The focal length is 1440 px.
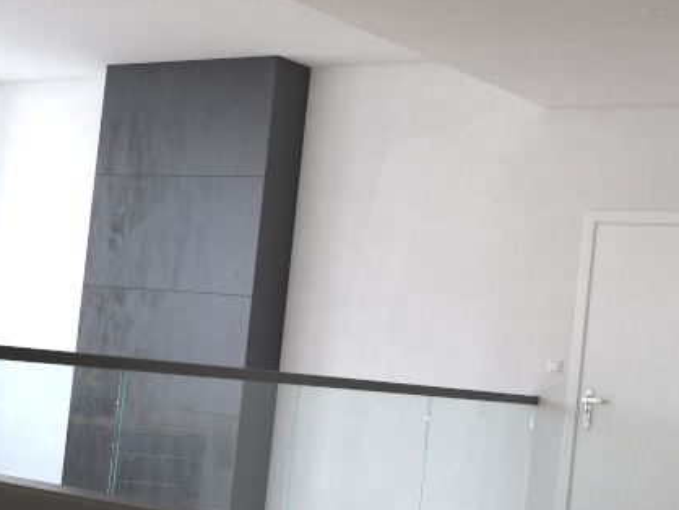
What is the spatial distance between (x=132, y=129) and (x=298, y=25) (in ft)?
6.43

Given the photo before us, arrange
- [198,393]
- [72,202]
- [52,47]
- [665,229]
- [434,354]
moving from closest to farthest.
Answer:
1. [198,393]
2. [665,229]
3. [434,354]
4. [52,47]
5. [72,202]

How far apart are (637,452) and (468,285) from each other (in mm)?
1431

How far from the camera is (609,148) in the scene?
774 cm

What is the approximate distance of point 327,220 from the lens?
8.90m

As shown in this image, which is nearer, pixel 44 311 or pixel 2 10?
pixel 2 10

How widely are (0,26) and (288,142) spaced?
1.86m

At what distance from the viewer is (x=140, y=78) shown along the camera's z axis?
962 cm

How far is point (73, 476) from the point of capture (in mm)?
5298

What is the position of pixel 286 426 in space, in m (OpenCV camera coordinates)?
(-0.23, 0.74, 6.21)

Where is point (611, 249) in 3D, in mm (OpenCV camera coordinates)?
(1459, -32, 7651)

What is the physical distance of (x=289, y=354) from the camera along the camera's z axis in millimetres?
8957

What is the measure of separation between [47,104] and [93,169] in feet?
2.39

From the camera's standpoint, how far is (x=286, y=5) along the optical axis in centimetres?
766

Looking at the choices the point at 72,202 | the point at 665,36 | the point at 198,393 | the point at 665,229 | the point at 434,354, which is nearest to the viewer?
the point at 198,393

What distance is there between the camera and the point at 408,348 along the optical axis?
8.40 m

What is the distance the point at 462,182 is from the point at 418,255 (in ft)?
1.65

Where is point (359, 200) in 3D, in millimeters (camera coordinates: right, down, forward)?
(127, -327, 8766)

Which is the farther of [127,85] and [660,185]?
[127,85]

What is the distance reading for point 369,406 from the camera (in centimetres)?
666

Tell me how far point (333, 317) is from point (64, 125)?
2.89 meters

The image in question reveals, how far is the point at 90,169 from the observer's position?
10.3m

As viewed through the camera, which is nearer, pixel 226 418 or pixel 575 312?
pixel 226 418
